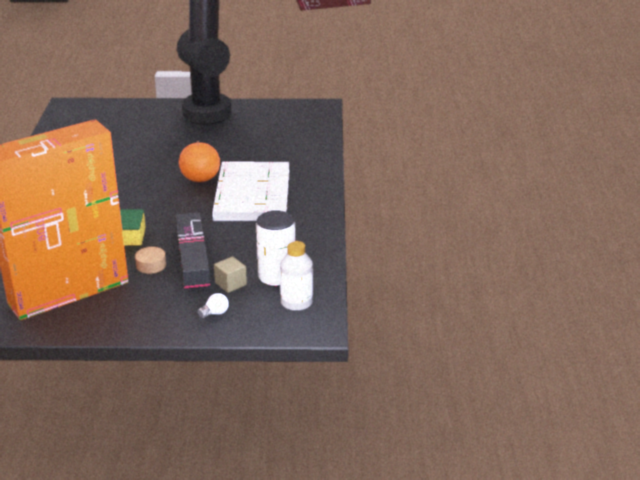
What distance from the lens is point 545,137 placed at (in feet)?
12.054

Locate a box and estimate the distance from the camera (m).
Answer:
(59, 218), 1.676 m

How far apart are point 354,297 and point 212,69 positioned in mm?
835

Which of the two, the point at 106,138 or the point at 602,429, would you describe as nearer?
the point at 106,138

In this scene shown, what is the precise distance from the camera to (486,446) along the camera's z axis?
7.682 ft

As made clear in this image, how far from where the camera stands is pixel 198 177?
2.093 metres

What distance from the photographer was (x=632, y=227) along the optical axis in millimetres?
3152

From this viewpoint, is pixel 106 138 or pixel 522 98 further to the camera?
pixel 522 98

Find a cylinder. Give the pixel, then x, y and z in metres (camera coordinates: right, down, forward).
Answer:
(150, 260), at (-0.303, 0.037, 1.836)

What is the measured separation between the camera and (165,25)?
462.6cm

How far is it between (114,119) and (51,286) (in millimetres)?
745

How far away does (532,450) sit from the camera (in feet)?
7.646

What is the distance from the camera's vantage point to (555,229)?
10.307 feet

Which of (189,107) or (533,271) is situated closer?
(189,107)

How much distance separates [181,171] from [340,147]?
36.7 centimetres

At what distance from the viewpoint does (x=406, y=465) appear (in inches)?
90.17

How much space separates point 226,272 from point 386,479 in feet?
2.429

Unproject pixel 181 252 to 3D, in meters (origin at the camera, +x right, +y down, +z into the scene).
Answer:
(-0.248, 0.022, 1.833)

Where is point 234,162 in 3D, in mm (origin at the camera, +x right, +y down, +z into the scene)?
(-180, -163, 2159)
